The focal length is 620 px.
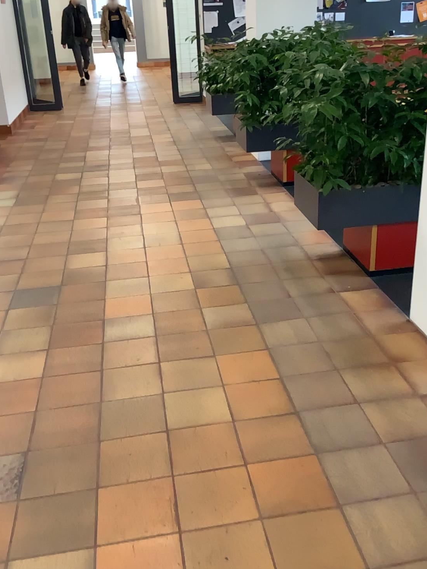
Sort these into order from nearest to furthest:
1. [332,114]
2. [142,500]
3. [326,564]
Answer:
[326,564], [142,500], [332,114]

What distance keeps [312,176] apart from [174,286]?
0.99 meters

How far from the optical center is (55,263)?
3.94 meters

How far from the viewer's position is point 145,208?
4840mm

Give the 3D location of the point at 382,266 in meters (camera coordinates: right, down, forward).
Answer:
(0.95, -0.10, 3.46)

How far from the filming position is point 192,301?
11.0 feet

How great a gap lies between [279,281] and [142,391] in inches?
49.1

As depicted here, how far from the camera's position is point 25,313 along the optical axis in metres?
3.34

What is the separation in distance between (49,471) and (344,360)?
1.31 meters

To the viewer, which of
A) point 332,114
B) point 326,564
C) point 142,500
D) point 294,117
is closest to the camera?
point 326,564

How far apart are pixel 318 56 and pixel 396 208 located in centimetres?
91

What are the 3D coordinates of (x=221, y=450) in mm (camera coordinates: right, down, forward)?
(30, 593, 2252)

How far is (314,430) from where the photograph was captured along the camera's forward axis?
2.32 meters

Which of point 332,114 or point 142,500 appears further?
point 332,114

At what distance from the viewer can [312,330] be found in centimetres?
301

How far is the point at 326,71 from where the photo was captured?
309cm

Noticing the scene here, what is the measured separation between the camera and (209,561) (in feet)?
5.94

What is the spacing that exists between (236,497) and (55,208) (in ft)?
11.3

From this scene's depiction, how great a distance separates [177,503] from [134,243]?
7.90 ft

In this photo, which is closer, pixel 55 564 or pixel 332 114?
pixel 55 564

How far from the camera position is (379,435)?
2260mm

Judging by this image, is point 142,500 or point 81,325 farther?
point 81,325

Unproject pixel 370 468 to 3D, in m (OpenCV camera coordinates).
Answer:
(0.53, 0.62, 2.11)
